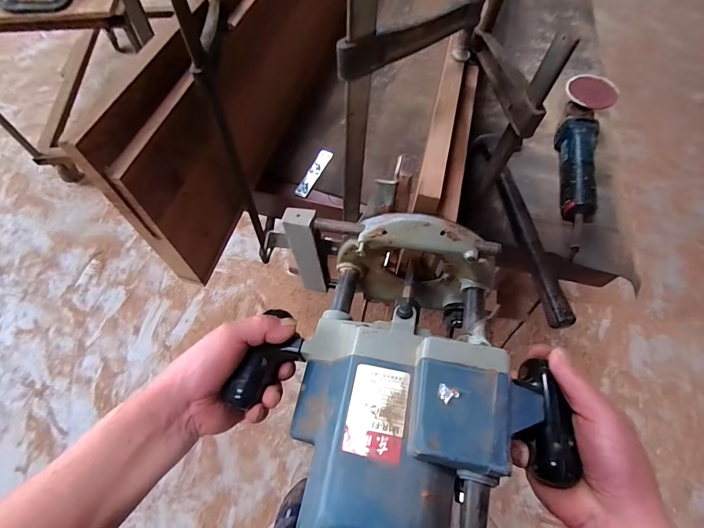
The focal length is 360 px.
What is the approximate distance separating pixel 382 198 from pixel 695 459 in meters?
1.529

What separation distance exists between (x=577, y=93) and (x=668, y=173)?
1.405m

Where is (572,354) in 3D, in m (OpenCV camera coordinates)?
(0.807, 0.330, 1.312)

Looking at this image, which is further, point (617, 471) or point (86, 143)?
point (86, 143)

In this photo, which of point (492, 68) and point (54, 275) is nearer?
point (492, 68)

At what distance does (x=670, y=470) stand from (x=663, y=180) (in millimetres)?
1219

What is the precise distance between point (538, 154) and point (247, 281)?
112.3 centimetres

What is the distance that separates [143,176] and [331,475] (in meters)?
0.359

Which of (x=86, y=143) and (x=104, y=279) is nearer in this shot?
(x=86, y=143)

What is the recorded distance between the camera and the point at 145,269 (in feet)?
4.823

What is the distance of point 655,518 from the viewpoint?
22.8 cm

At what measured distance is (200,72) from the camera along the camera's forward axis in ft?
1.307

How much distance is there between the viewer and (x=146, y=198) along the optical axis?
411 millimetres

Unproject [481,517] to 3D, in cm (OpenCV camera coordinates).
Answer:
(8.1, 15.7, 22.2)

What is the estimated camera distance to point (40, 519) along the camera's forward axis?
0.232 meters

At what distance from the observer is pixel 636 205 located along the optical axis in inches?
62.90

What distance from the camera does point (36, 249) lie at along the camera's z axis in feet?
5.067

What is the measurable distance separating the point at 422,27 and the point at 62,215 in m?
1.870

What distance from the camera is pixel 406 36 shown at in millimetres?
344

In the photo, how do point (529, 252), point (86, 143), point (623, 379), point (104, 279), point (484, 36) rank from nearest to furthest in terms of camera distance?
point (86, 143)
point (484, 36)
point (529, 252)
point (623, 379)
point (104, 279)

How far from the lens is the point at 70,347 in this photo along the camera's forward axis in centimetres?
129.8

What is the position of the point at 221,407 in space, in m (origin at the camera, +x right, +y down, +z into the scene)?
(-0.107, 0.118, 0.295)

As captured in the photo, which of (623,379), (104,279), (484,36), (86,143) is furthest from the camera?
(104,279)
